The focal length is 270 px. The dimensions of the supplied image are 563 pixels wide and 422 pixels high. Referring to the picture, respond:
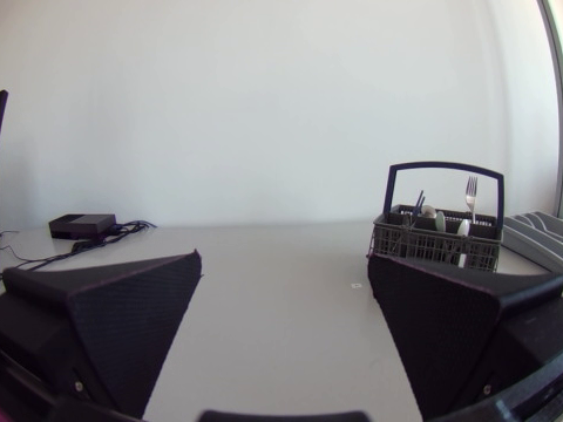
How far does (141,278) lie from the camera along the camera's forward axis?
0.065m

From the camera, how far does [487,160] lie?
792 millimetres

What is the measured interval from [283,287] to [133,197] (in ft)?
2.047

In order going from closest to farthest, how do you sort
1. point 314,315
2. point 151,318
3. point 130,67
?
point 151,318 < point 314,315 < point 130,67

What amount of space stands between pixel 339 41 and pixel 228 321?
2.621 feet

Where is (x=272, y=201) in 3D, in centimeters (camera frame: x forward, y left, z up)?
(80.7, 2.7, 3.0)

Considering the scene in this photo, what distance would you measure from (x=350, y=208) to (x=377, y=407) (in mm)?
665

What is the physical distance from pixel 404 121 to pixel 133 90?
88.8 cm

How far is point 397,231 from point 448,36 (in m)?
0.834

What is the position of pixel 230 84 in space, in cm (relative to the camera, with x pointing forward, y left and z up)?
(71.3, 15.2, 37.1)

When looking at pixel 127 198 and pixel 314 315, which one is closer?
pixel 314 315

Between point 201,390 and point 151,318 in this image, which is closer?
point 151,318

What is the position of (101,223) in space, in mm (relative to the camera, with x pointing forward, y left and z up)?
(677, 547, -47)

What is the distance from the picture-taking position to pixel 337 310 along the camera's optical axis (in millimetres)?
385

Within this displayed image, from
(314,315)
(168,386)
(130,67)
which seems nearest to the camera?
(168,386)

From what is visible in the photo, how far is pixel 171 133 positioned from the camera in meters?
0.743

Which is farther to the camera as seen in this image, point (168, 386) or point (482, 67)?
point (482, 67)

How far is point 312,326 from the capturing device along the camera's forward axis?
1.155 ft

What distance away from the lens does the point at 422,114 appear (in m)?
0.750

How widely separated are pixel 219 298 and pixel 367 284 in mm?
261

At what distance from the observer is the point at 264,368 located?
0.901 ft

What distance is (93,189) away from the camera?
0.779 metres

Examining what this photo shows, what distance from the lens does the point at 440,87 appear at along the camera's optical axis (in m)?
0.724
